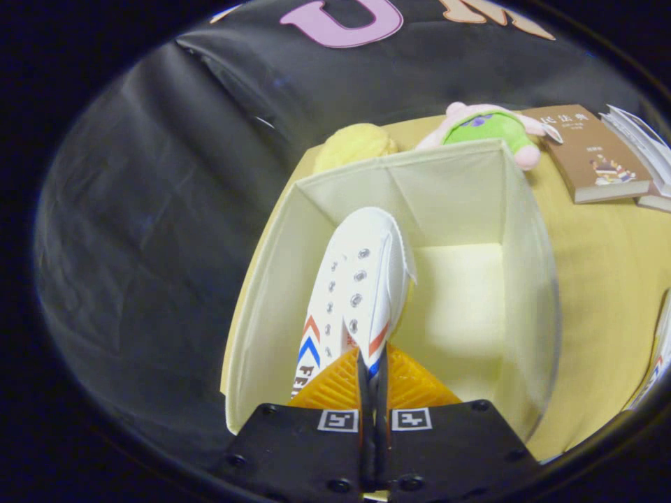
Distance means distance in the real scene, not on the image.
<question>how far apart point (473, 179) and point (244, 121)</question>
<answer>82.4cm</answer>
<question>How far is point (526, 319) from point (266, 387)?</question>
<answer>21.3cm</answer>
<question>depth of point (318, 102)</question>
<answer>61.2cm</answer>
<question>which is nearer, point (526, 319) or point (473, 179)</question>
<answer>Point (526, 319)</answer>
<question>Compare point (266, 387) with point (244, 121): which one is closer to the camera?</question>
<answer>Point (266, 387)</answer>
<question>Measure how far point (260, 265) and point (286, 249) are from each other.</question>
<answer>3.2cm</answer>
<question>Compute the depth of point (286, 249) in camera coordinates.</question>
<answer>20.3cm</answer>
